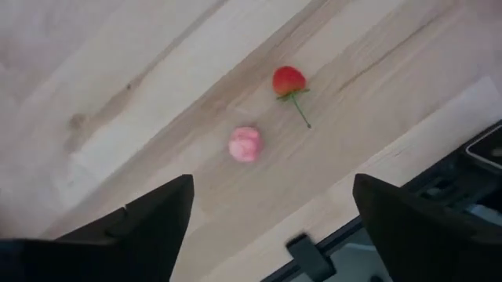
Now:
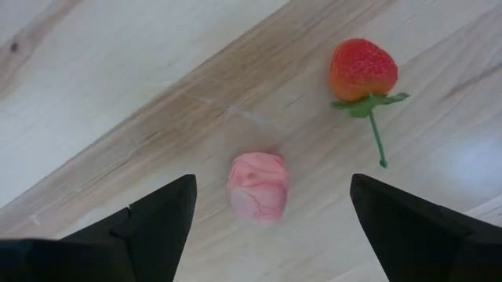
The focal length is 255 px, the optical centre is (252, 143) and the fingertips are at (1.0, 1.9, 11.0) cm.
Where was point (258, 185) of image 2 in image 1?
[243, 139]
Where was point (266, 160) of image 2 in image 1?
[247, 129]
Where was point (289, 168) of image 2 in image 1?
[262, 135]
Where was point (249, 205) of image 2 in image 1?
[239, 150]
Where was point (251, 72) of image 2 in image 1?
[237, 87]
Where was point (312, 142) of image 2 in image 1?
[273, 119]
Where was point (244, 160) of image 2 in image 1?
[237, 130]
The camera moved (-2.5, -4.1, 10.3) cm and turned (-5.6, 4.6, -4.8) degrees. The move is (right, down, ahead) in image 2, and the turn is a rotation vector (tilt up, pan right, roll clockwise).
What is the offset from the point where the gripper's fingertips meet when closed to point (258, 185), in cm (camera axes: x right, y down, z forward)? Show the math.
In image 1: (243, 139)
Lens distortion: small
With the camera's turn undone = (243, 139) rotated by (5.6, -4.6, 4.8) degrees = (224, 112)
Shift in y = 112 - 185 = -73 px
Pixels from centre = 112 - 143 = -31 px
Depth = (focal length * move down - pixels from centre * move ahead) / shift = (255 * (-4.1) - (-31) * 10.3) / (-73) = (-1045.5 - (-319.3)) / (-73) = -726.2 / (-73) = 9.9 cm
Right of the camera = (x - centre x) * depth / focal length = (258 - 252) * 9.9 / 255 = 0.2 cm
Down from the camera = (y - centre y) * depth / focal length = (185 - 143) * 9.9 / 255 = 1.6 cm
Offset = (right, down, depth) - fingertips = (0.2, 1.6, 9.9) - (1.0, 1.9, 11.0) = (-0.8, -0.3, -1.1) cm
Would the fingertips close on that exact spot? yes
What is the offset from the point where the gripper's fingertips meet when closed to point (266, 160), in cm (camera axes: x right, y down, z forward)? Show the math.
In image 1: (247, 129)
Lens distortion: small
With the camera's turn undone = (247, 129) rotated by (5.6, -4.6, 4.8) degrees = (229, 102)
Shift in y = 102 - 160 = -58 px
Pixels from centre = 102 - 143 = -41 px
Depth = (focal length * move down - pixels from centre * move ahead) / shift = (255 * (-4.1) - (-41) * 10.3) / (-58) = (-1045.5 - (-422.3)) / (-58) = -623.2 / (-58) = 10.7 cm
Right of the camera = (x - centre x) * depth / focal length = (266 - 252) * 10.7 / 255 = 0.6 cm
Down from the camera = (y - centre y) * depth / focal length = (160 - 143) * 10.7 / 255 = 0.7 cm
Offset = (right, down, depth) - fingertips = (0.6, 0.7, 10.7) - (1.0, 1.9, 11.0) = (-0.4, -1.2, -0.3) cm
Would the fingertips close on that exact spot? maybe
